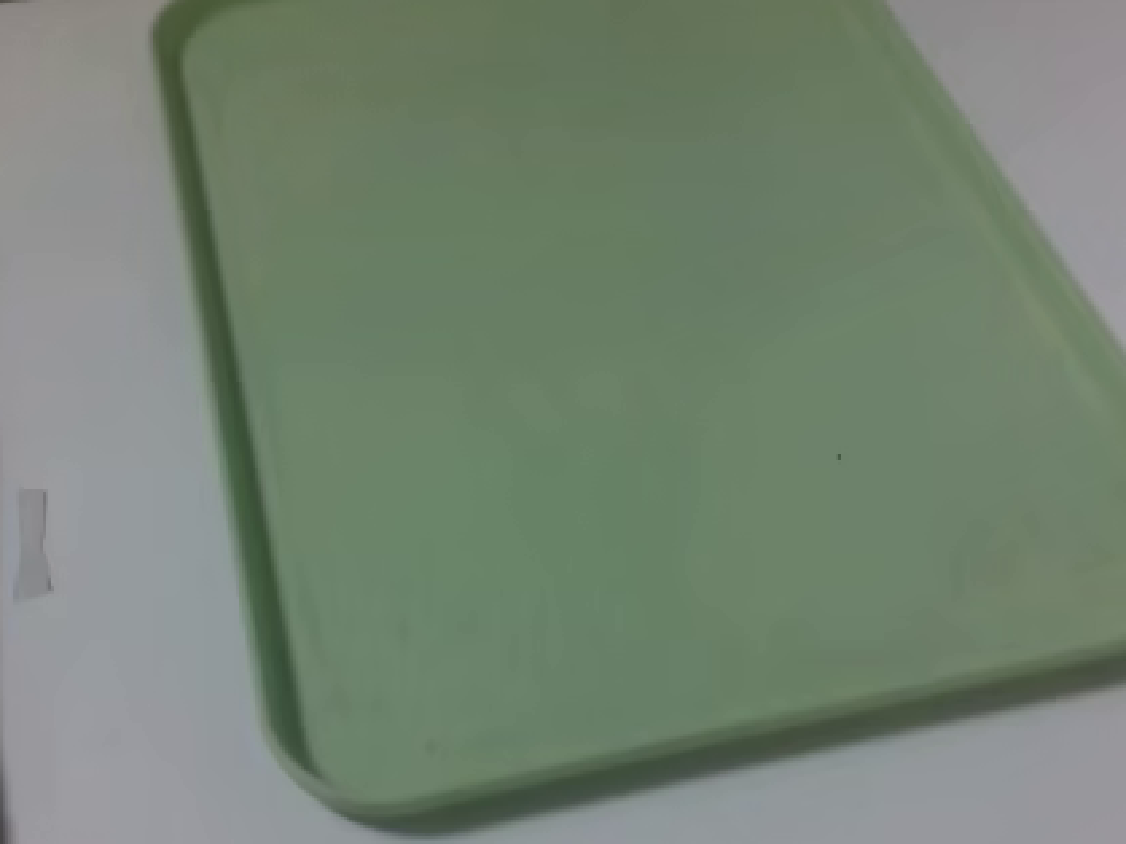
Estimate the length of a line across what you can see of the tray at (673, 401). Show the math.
Real size ≈ 26.6 cm
Edge pixels: (221, 419), (1042, 234)
Size in pixels = sqrt((1042 - 221)^2 + (419 - 234)^2) = 842 px
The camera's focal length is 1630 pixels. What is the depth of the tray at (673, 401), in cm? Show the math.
Distance from the camera = focal length * real size / size in pixels = 1630 * 26.6 / 842 = 51.5 cm
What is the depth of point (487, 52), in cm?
60.5
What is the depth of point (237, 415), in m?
0.50
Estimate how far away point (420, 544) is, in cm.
46.6
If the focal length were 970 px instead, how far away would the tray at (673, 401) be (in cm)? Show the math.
Distance from the camera = focal length * real size / size in pixels = 970 * 26.6 / 842 = 30.6 cm
